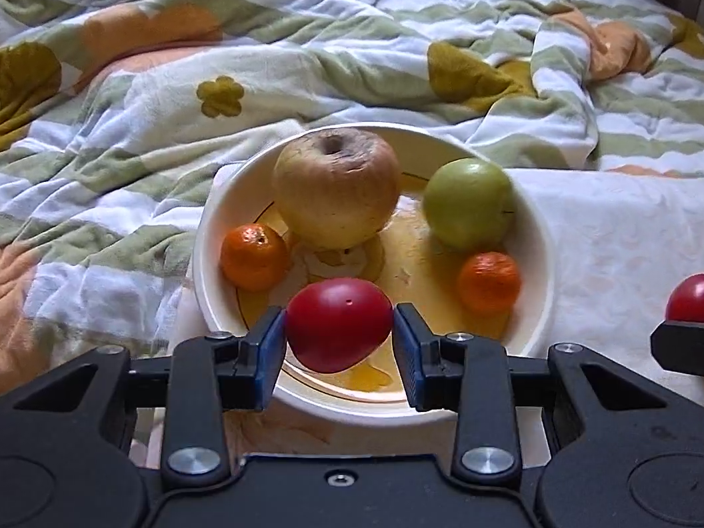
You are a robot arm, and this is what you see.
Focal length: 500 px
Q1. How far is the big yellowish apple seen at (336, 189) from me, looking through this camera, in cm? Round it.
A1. 25 centimeters.

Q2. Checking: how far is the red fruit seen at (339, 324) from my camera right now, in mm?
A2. 135 millimeters.

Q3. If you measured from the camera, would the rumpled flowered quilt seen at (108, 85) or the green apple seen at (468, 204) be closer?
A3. The green apple.

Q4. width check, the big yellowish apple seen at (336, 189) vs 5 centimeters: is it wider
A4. Yes.

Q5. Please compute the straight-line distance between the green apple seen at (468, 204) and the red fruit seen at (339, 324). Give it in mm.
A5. 149 millimeters.

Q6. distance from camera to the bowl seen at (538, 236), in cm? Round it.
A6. 26 centimeters.

